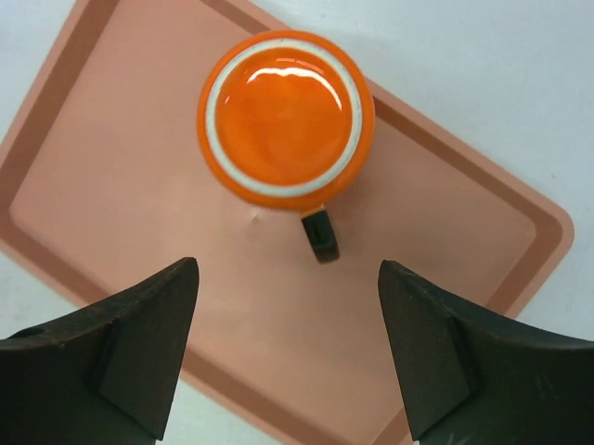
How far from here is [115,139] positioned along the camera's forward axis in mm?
255

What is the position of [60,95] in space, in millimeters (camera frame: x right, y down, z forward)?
(-161, -86, 249)

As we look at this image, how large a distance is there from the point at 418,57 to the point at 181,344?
235 millimetres

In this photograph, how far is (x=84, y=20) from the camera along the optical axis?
235mm

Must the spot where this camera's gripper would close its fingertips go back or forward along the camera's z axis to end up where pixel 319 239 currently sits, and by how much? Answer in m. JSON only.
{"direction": "forward", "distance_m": 0.045}

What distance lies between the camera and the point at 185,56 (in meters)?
0.25

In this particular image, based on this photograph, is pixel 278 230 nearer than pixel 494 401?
No

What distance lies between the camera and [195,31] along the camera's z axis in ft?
0.81

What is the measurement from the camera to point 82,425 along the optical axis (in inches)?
2.75

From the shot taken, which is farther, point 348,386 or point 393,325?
point 348,386

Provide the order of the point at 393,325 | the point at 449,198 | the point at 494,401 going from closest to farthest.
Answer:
the point at 494,401, the point at 393,325, the point at 449,198

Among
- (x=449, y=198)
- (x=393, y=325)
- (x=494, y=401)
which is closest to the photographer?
(x=494, y=401)

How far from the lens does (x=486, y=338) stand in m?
0.07

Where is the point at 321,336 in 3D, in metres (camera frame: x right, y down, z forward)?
(0.019, 0.082, 0.258)

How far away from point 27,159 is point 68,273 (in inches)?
3.34

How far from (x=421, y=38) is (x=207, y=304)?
0.784 ft

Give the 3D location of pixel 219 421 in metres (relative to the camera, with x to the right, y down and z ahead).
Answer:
(-0.058, 0.155, 0.280)

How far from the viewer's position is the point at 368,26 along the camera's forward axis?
9.89 inches

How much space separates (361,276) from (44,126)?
243mm

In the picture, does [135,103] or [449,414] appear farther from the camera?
[135,103]

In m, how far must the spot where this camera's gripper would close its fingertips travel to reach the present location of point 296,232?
0.10

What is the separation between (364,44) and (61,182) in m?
0.23

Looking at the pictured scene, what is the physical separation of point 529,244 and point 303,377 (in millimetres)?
181

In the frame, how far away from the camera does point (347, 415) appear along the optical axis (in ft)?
0.86

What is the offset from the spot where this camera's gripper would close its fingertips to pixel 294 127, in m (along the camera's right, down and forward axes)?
(0.003, -0.061, 0.017)

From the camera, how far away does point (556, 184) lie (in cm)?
25.2

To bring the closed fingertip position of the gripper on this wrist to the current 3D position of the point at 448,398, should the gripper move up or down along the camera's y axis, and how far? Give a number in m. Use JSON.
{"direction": "down", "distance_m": 0.022}
